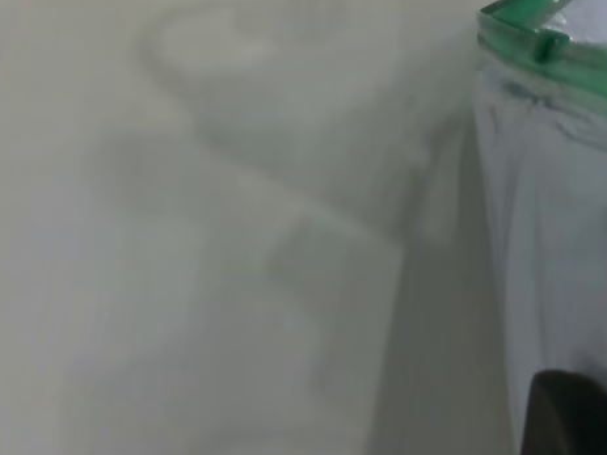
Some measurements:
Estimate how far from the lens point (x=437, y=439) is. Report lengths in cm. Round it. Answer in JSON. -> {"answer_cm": 24}
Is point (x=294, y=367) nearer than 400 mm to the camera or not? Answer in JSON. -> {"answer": true}
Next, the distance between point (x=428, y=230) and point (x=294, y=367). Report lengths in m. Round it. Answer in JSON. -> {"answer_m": 0.07}
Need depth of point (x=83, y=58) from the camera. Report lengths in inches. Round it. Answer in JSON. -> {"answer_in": 12}
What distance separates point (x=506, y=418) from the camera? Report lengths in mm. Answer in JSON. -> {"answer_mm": 241}
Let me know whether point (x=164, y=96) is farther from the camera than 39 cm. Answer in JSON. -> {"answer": false}
